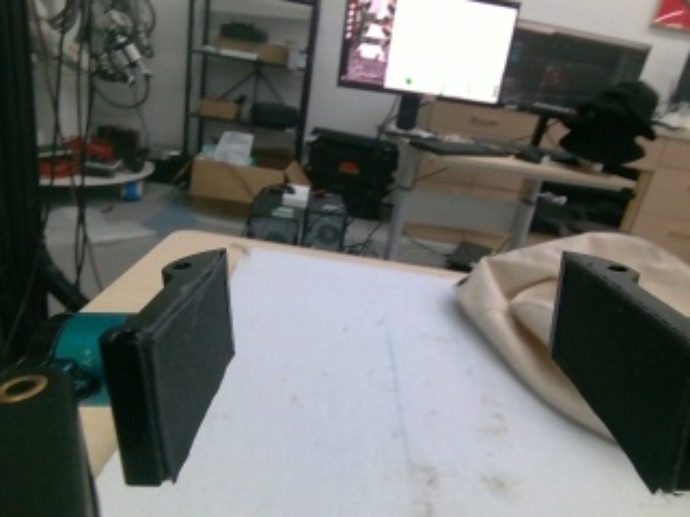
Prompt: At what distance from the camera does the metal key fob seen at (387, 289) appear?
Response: no metal key fob visible

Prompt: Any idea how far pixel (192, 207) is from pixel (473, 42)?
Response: 1.68 meters

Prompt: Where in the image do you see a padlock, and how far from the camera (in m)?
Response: no padlock in this image

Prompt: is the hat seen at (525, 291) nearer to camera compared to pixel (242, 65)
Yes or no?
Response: yes

